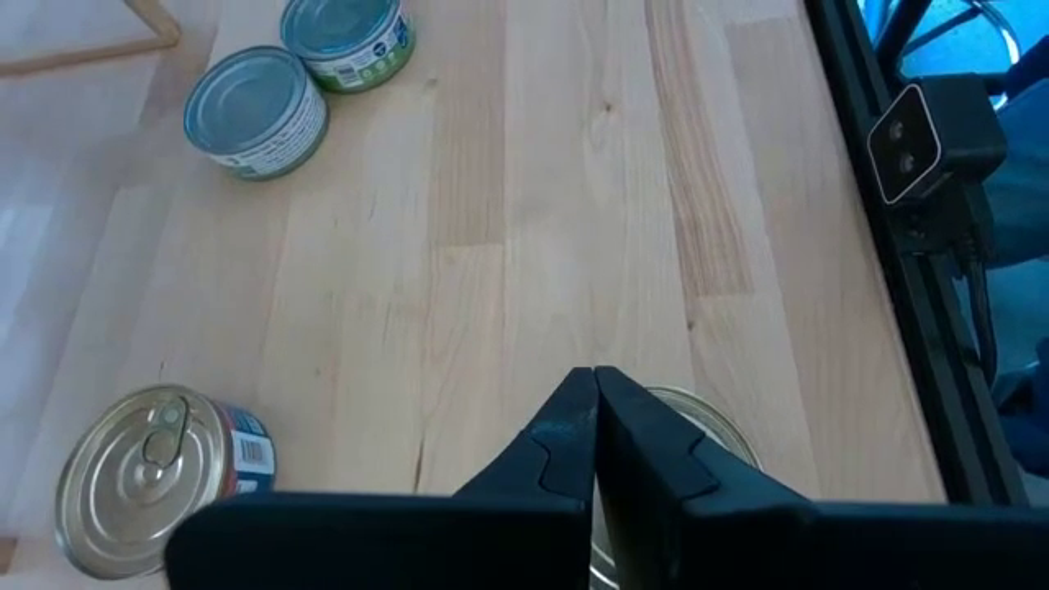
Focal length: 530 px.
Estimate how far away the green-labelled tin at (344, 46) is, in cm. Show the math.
True size ~ 8.1 cm
Endpoints: (287, 46), (413, 46)
Apparent size = 413 - 287 = 126 px
Distance from the camera = focal length * true size / apparent size = 530 * 8.1 / 126 = 34.1 cm
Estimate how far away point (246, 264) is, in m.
0.324
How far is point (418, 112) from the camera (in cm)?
34.6
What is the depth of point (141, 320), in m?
0.323
